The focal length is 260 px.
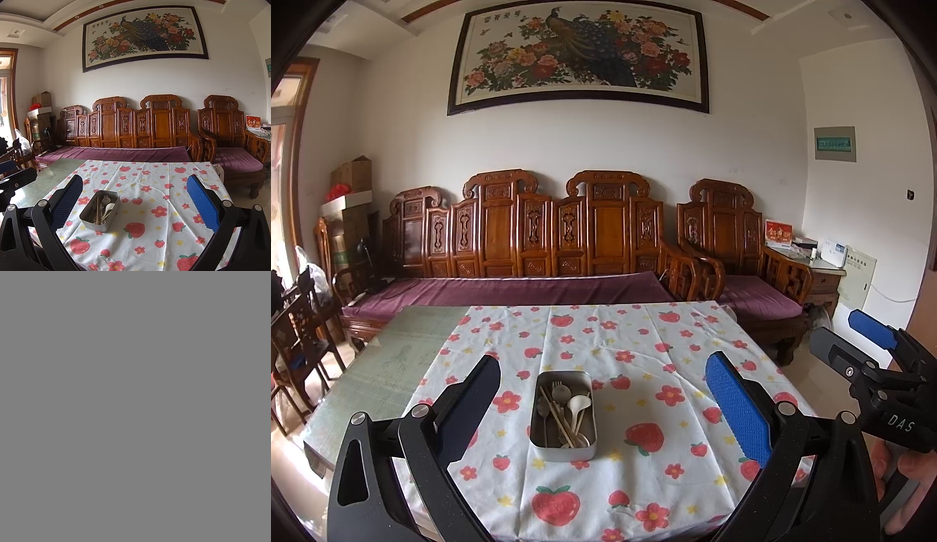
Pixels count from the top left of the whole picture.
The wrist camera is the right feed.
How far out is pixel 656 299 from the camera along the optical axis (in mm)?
1265

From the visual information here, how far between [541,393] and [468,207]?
1418 mm

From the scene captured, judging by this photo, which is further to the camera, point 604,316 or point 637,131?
point 637,131

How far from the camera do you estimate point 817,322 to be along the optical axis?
138.5 cm

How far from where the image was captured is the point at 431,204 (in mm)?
1436

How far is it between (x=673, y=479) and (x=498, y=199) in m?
1.633

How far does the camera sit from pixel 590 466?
1.253 ft

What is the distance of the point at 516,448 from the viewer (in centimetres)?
40.4

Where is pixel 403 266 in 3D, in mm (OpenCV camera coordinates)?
(-1487, -129, 1469)

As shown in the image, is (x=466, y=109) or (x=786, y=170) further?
(x=786, y=170)

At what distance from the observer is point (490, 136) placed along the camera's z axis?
1357mm

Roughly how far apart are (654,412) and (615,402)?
3.60 inches

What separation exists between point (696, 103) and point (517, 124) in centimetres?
119.2

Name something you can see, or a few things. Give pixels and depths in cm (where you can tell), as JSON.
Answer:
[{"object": "big peacock painting", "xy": [579, 54]}, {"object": "wooden armchair", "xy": [741, 259], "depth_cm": 163.1}, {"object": "metal tin", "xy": [563, 415], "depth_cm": 47.7}, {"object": "white cloth", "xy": [645, 346], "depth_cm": 73.8}, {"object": "long carved wooden bench", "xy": [537, 246], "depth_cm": 154.1}, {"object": "small side table", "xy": [820, 271], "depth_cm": 123.0}]

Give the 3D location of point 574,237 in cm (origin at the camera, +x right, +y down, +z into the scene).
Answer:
(-18.0, -28.5, 154.9)

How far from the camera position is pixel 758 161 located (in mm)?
1510

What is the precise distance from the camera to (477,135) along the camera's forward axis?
1342 millimetres

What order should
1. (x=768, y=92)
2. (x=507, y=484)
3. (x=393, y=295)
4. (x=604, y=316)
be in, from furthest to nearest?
(x=768, y=92)
(x=393, y=295)
(x=604, y=316)
(x=507, y=484)
